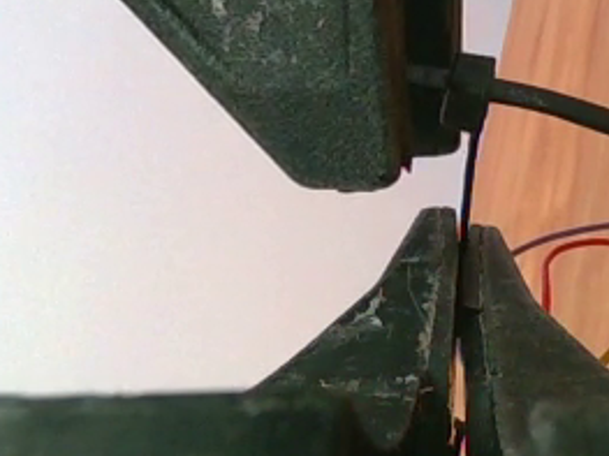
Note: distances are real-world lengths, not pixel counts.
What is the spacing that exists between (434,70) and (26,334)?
567 millimetres

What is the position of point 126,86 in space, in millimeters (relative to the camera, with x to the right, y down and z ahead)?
(-131, -107, 702)

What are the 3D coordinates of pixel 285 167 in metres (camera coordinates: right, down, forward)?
(-0.002, -0.007, 0.104)

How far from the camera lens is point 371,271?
2.272ft

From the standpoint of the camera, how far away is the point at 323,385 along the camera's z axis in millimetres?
82

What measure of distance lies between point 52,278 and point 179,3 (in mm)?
580

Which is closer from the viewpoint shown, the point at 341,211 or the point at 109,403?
the point at 109,403

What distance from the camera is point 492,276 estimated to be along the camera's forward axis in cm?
11.4

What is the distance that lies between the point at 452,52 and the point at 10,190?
0.589 metres

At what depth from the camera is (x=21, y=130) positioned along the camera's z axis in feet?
2.237

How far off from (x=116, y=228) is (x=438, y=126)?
56.8cm

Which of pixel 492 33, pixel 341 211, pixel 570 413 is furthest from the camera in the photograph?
pixel 492 33

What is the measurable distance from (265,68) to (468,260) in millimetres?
41

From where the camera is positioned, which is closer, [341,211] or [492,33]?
[341,211]

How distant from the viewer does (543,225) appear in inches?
20.38

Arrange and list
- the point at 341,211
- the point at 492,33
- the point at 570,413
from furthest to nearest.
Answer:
the point at 492,33, the point at 341,211, the point at 570,413

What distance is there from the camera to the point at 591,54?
520mm

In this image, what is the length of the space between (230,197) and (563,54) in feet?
0.881

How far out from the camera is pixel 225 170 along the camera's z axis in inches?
27.45

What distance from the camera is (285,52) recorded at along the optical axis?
0.327 feet

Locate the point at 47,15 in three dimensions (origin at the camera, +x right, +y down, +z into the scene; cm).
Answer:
(-19.1, -16.2, 70.6)

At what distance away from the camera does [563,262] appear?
46.8 cm

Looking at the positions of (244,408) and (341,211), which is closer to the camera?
(244,408)
